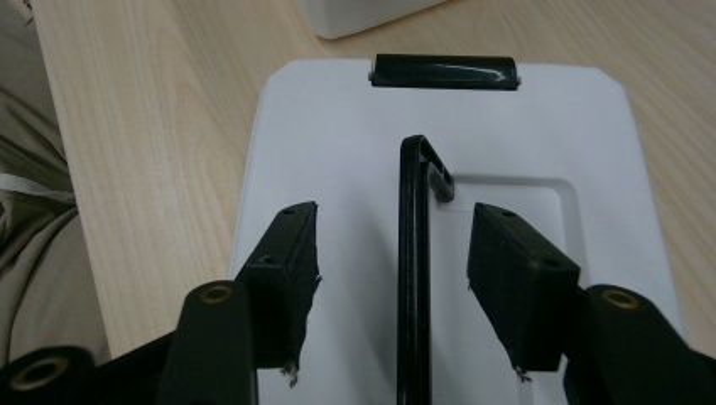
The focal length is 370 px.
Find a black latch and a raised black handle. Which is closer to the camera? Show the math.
Black latch: at (444, 71), depth: about 18.2 cm
Raised black handle: at (414, 279), depth: about 9.2 cm
Compare the depths: 9.2 < 18.2
Closer: raised black handle
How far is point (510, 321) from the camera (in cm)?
7.8
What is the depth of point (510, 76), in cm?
18.1
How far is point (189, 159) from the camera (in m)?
0.198
